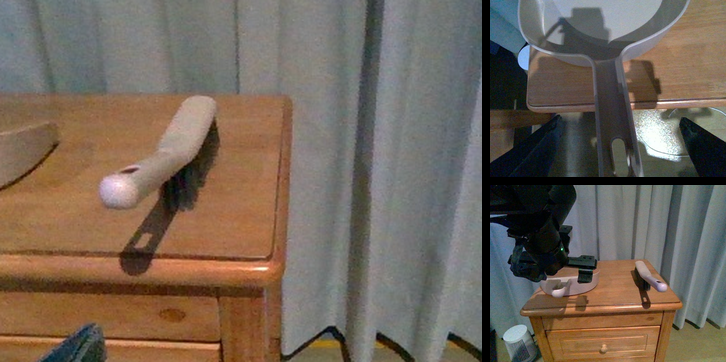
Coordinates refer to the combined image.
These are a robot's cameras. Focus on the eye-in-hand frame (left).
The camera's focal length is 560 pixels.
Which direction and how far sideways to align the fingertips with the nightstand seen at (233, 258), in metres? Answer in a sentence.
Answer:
To be in line with the nightstand seen at (233, 258), the fingertips should slide 0.049 m left.
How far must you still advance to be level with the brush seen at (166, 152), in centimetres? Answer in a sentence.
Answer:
In the pointing direction, the distance still to close between the jaws and the brush seen at (166, 152) is 33.2 cm.
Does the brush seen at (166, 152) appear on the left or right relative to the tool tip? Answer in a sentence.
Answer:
Relative to the gripper, the brush seen at (166, 152) is on the left.
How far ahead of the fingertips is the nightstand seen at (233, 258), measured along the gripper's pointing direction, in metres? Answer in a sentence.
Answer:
The forward offset of the nightstand seen at (233, 258) from the gripper's fingertips along the approach axis is 0.300 m.
